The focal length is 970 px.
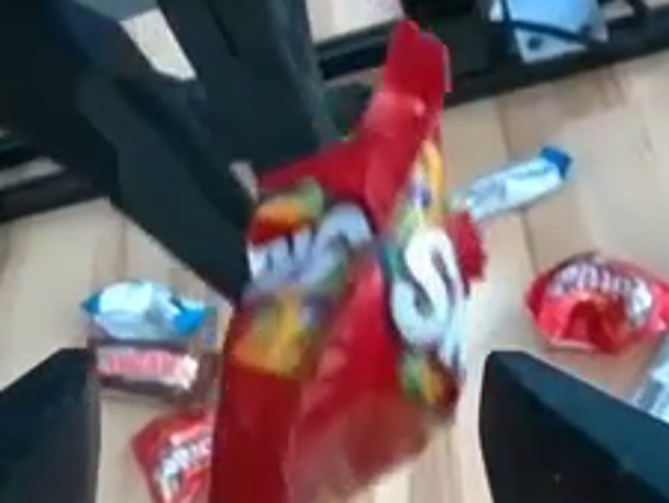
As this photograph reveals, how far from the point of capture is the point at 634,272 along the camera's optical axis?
0.50 m

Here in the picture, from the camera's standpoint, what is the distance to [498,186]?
55.9 centimetres

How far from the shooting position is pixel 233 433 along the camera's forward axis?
0.334 feet

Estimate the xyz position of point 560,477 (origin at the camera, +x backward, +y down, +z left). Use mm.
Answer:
(-93, 21, -21)

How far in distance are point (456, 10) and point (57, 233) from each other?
309 mm

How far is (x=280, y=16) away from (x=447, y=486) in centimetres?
39.1

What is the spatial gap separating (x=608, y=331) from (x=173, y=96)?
1.251ft

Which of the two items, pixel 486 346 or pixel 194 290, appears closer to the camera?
pixel 486 346

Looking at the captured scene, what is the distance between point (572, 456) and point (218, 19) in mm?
70

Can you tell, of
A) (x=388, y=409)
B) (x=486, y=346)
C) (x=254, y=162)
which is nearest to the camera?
(x=388, y=409)

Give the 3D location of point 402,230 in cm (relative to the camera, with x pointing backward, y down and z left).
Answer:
(-11.4, -0.2, -0.8)

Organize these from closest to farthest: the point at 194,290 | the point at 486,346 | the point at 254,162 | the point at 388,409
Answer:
1. the point at 388,409
2. the point at 254,162
3. the point at 486,346
4. the point at 194,290

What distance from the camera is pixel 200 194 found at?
130mm

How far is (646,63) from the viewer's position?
60.0 centimetres

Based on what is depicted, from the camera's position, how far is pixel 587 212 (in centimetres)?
55.2

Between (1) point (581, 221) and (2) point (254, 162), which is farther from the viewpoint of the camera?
(1) point (581, 221)

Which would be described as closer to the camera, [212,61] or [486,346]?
[212,61]

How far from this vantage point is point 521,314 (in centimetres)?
52.9

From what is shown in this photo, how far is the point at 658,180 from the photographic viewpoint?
1.806 ft

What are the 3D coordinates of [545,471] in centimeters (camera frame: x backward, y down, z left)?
(-9.5, 2.1, -2.0)

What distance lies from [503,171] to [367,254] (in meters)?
0.47

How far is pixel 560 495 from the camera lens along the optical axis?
9.3 cm

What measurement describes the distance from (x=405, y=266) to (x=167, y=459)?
0.43 m
